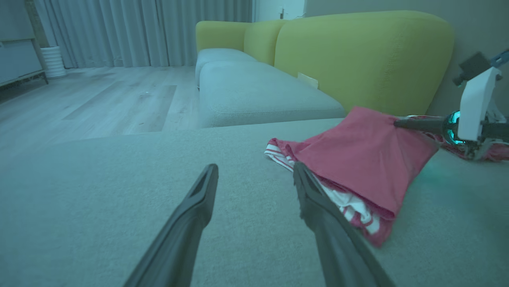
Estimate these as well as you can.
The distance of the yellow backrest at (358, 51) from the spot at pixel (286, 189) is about 744 millimeters.
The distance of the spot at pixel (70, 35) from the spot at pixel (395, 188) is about 4361 millimeters.
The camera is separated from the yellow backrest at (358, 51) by 746 millimeters.
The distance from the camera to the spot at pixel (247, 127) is 466 millimeters.
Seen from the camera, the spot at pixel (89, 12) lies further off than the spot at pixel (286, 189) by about 2474 millimeters.
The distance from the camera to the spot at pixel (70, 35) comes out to 2808 millimeters.
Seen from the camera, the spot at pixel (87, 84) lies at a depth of 2154 millimeters.
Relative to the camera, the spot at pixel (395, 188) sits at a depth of 238 millimeters.
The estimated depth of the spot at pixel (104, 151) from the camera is 353 millimeters.
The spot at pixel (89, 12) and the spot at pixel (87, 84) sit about 1556 millimeters from each other.
